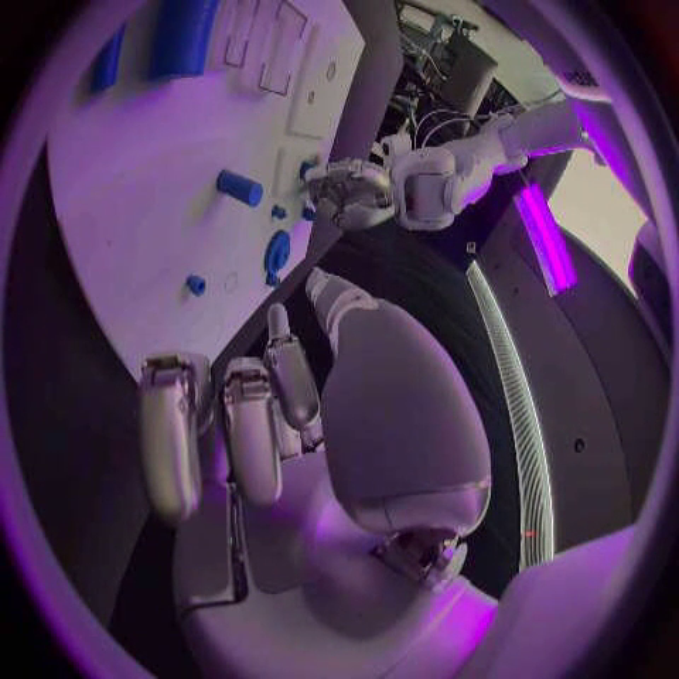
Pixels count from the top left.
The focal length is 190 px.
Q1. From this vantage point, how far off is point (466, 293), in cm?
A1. I'd estimate 215.0 centimetres.

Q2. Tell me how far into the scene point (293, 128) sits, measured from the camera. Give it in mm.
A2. I'd say 166 millimetres.

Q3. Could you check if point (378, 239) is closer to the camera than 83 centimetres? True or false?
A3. false

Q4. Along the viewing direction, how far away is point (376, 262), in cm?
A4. 165.9 centimetres or so.

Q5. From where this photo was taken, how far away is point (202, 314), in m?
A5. 0.178 metres or so.

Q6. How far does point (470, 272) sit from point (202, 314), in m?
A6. roughly 3.381 metres

